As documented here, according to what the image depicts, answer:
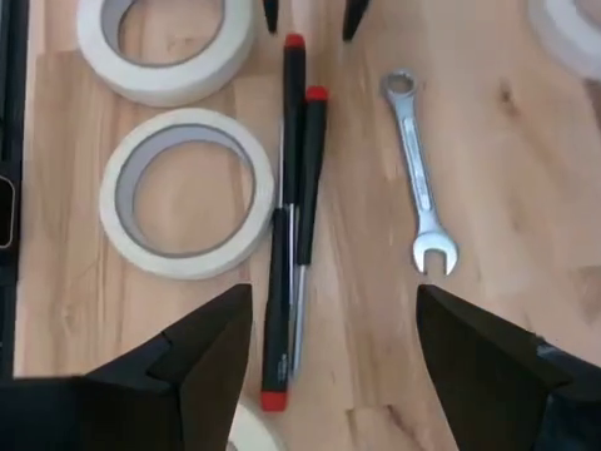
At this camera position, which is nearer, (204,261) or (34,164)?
(204,261)

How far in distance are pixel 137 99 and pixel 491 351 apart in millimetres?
250

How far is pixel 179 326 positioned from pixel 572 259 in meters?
0.237

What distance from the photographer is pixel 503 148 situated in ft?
0.813

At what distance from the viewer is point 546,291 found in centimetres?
22.8

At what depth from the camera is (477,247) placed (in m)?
0.235

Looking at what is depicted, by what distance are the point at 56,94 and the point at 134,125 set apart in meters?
0.060

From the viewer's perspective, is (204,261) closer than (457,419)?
No

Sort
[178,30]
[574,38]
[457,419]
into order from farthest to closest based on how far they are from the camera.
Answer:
[178,30] > [574,38] > [457,419]

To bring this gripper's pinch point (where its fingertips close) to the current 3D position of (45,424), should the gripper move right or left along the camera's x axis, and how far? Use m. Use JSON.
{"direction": "left", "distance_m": 0.032}

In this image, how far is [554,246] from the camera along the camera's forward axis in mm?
233

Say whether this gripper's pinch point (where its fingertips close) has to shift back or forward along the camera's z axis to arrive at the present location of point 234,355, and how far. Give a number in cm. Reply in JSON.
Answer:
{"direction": "back", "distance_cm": 2.5}

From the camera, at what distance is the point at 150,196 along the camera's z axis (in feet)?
0.813

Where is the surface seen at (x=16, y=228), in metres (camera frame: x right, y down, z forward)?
(-0.171, 0.002, 0.240)

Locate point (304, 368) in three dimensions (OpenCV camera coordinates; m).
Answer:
(0.002, 0.079, 0.223)

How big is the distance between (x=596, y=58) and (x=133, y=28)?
0.971 ft

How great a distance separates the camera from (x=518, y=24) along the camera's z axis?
267 mm

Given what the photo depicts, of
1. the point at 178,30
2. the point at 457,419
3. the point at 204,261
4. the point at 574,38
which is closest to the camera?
the point at 457,419

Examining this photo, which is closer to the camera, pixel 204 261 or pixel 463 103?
pixel 204 261

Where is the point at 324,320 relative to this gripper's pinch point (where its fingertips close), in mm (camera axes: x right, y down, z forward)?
(4, 34, 119)

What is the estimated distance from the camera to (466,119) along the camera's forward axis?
25.3 centimetres

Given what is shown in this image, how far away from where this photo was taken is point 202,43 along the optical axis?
0.889 ft

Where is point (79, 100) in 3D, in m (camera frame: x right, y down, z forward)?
(-0.146, -0.082, 0.264)

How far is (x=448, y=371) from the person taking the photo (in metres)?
0.087

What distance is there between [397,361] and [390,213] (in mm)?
84

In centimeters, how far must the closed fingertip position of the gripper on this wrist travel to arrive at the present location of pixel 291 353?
12.6
